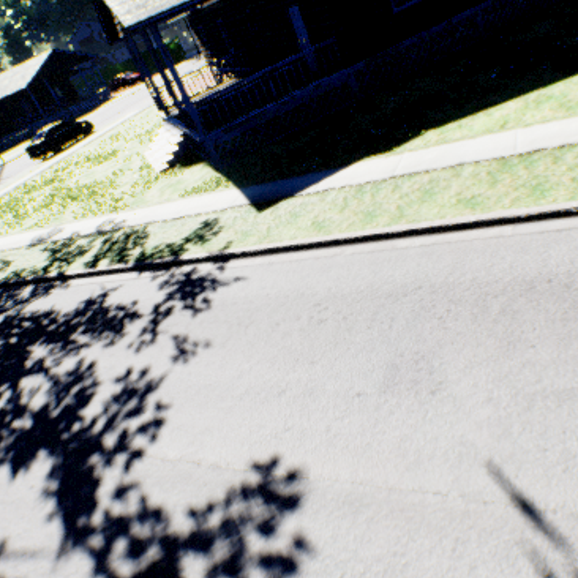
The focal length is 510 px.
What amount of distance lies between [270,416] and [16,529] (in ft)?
10.4

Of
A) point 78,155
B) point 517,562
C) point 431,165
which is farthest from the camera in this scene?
point 78,155

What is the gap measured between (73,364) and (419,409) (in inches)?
239

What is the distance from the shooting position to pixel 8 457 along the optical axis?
717 cm

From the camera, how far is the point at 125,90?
59.0 metres

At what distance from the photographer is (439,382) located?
5345 mm

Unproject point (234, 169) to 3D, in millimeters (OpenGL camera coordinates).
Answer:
(-1597, 3549, -14699)

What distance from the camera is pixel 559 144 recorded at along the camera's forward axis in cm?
838

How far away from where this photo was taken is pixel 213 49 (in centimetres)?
2889

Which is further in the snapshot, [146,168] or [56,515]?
[146,168]

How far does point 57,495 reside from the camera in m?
6.17

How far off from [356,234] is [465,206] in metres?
1.79

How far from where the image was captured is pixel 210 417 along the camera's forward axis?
20.5 feet

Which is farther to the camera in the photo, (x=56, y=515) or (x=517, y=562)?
(x=56, y=515)

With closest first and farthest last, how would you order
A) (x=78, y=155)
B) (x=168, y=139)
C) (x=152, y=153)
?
1. (x=168, y=139)
2. (x=152, y=153)
3. (x=78, y=155)

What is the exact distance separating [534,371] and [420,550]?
6.81 feet

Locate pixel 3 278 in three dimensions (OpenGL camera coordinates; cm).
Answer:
(-778, 33, -1388)

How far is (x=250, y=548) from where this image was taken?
4.64 m

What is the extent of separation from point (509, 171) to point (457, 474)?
5.67 metres

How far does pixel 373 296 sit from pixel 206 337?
2.63 m

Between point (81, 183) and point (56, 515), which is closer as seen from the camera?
point (56, 515)

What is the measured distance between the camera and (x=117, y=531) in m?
5.38

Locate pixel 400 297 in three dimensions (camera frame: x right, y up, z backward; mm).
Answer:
(1497, -95, -6787)
